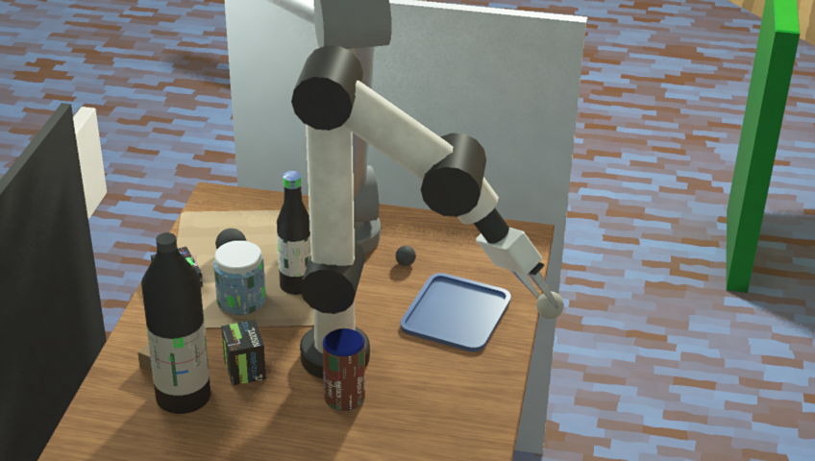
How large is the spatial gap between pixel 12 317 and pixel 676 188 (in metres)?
2.362

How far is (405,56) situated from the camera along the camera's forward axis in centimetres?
274.7

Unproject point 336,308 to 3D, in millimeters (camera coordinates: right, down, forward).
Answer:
(-111, 123, 2142)

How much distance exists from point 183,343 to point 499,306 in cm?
59.0

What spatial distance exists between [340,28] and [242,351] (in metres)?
0.534

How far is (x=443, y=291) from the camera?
241.4cm

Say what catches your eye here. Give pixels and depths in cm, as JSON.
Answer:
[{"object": "can", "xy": [344, 369], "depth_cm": 210.9}, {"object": "jar", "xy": [239, 278], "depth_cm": 230.0}]

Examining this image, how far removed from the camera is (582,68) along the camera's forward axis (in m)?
4.882

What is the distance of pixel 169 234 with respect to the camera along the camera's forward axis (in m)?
2.016

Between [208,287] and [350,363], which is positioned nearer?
[350,363]

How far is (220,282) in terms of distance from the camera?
7.609ft

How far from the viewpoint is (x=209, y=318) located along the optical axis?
2345 millimetres

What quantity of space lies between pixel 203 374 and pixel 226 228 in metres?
0.485

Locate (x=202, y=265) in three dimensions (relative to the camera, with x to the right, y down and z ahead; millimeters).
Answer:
(-371, 63, 2467)

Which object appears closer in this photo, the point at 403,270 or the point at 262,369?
the point at 262,369

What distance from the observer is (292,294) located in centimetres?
240.2

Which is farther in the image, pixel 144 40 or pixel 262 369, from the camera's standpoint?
pixel 144 40

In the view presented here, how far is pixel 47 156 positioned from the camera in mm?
2579
